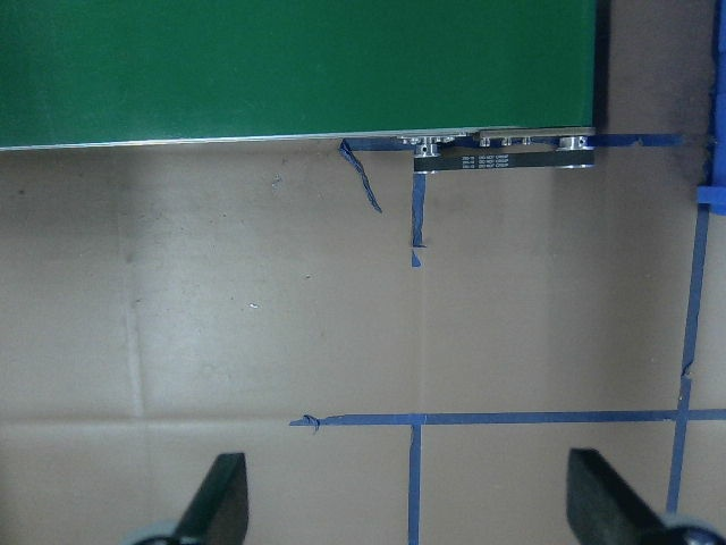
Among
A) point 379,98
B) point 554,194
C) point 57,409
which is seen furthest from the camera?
point 57,409

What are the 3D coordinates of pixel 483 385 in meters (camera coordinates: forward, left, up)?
(0.468, -0.105, -0.100)

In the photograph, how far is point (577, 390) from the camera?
46.8 centimetres

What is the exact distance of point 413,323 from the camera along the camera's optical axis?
0.458 m

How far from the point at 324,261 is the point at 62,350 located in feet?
0.802

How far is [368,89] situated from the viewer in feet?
1.170

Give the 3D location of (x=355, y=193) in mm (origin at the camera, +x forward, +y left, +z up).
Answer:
(439, 8, 66)

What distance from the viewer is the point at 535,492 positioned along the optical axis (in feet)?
1.592

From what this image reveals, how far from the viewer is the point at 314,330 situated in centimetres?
46.0

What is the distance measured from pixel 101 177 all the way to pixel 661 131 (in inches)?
18.20

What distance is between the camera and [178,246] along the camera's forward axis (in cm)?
44.7

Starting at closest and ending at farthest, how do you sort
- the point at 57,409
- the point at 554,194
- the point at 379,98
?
1. the point at 379,98
2. the point at 554,194
3. the point at 57,409

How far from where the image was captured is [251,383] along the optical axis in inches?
18.43

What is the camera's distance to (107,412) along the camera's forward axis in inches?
18.62

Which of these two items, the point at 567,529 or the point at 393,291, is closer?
the point at 393,291

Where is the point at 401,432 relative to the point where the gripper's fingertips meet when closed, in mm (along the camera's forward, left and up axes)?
(315, -20, -86)

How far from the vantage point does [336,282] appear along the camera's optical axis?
452 millimetres

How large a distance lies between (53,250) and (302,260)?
0.693ft

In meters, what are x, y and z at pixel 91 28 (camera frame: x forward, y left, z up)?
(0.353, 0.185, 0.164)

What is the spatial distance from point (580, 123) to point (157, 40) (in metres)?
0.291

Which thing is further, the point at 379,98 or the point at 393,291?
the point at 393,291

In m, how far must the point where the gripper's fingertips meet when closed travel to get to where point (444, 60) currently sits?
0.281

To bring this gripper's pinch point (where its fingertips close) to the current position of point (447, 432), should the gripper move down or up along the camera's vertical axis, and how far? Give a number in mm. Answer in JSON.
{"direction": "down", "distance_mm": 86}

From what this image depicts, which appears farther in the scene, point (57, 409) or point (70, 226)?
point (57, 409)

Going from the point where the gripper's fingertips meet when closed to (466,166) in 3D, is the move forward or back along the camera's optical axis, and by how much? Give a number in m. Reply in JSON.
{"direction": "forward", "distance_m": 0.222}

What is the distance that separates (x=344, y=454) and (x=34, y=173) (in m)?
0.358

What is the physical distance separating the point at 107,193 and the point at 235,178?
10.8 cm
